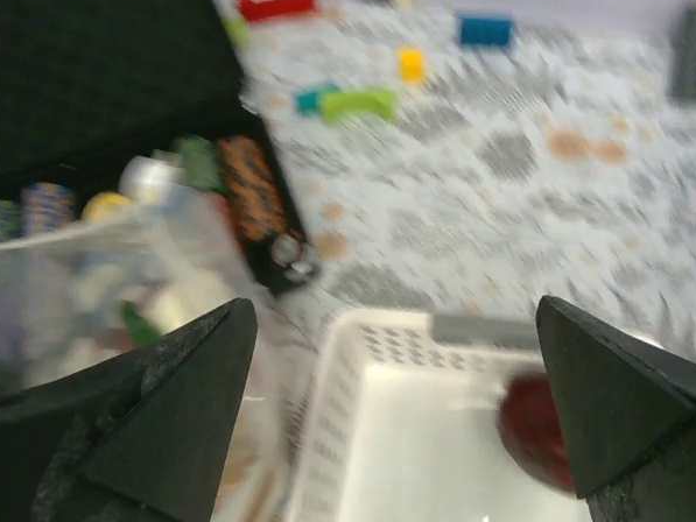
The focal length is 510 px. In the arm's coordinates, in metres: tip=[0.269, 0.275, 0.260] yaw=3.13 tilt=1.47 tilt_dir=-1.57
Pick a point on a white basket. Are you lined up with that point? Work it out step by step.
White basket: pixel (405, 458)
Going straight down, the gripper lands at: (437, 468)
Offset right in the picture ~ -0.023 m
Offset up in the picture ~ 0.007 m
Picture right, in the arm's axes = (cos(yaw), sin(yaw)) = (cos(3.13), sin(3.13)) = (-1.000, 0.012)
Picture up, in the arm's axes = (-sin(yaw), cos(yaw)) = (-0.012, -1.000)
Move = offset right * picture right + offset up * picture up = -0.023 * (-1.000, 0.012) + 0.007 * (-0.012, -1.000) = (0.023, -0.007) m
Target = tip + move = (0.269, 0.275) + (0.023, -0.007) = (0.292, 0.268) m
Length of the move = sqrt(0.023**2 + (-0.007)**2) = 0.024 m
Lined up (within 0.02 m)? 0.024 >= 0.02, so no
